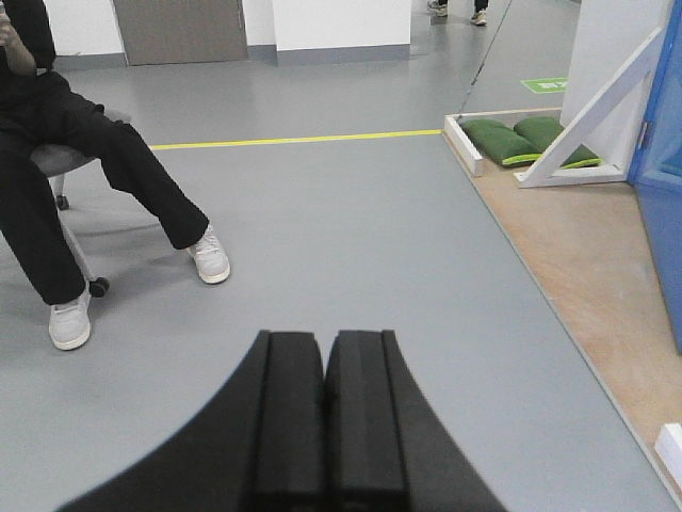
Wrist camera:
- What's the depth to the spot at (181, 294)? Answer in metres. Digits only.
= 1.59
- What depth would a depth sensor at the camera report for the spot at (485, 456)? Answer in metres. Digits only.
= 1.08
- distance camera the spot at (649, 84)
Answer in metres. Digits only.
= 1.83
